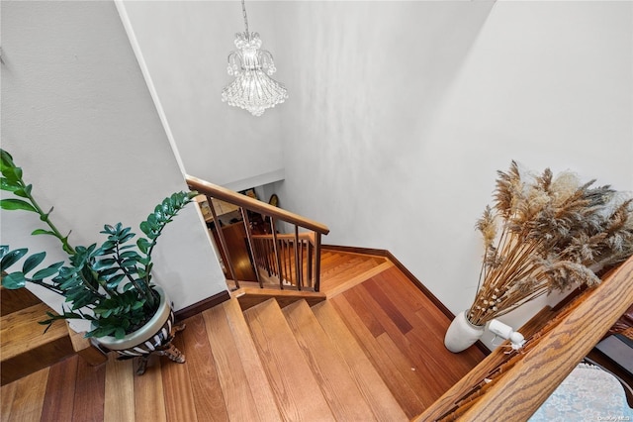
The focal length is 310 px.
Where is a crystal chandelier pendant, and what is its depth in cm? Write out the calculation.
Location: (252, 76)
Opposite edges: (244, 12), (260, 115)
Apparent span = √((260 - 244)² + (115 - 12)²) = 104 px
Actual span ≈ 73.7 cm
Distance = focal length · actual span / apparent span = 310 · 73.7 / 104 = 219.7 cm
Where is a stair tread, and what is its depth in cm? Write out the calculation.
Location: (380, 359)
Opposite edges: (336, 296), (417, 414)
Apparent span = √((417 - 336)² + (414 - 296)²) = 143 px
Actual span ≈ 87.7 cm
Distance = focal length · actual span / apparent span = 310 · 87.7 / 143 = 190.1 cm
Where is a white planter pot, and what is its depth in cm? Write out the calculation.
Location: (144, 332)
Opposite edges: (118, 352), (172, 312)
Apparent span = √((172 - 118)² + (352 - 312)²) = 67 px
Actual span ≈ 26.9 cm
Distance = focal length · actual span / apparent span = 310 · 26.9 / 67 = 124.5 cm
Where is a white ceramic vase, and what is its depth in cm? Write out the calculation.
Location: (462, 334)
Opposite edges: (446, 348), (473, 324)
Apparent span = √((473 - 446)² + (348 - 324)²) = 36 px
Actual span ≈ 20.5 cm
Distance = focal length · actual span / apparent span = 310 · 20.5 / 36 = 176.5 cm
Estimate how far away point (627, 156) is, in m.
1.148
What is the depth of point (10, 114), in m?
0.952
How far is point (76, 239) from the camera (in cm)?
119.3
